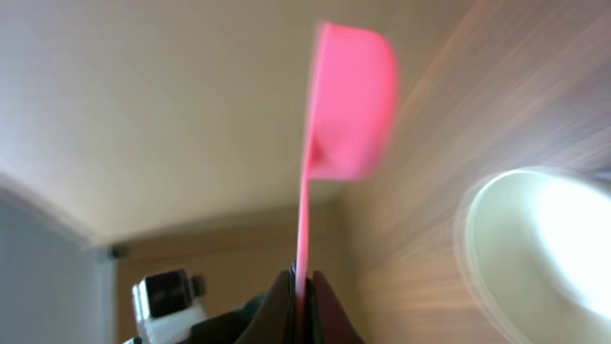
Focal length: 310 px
does the camera sit more than 40 cm from the spot at pixel (373, 178)
Yes or no?
=> Yes
What's the range from the camera to the spot at pixel (600, 241)? Answer in a sentence.
=> The spot at pixel (600, 241) sits about 27.4 cm away.
What is the distance between the spot at pixel (600, 241) and the spot at pixel (226, 219), measured point to point? Tell me briefly.
=> ~86.7 cm
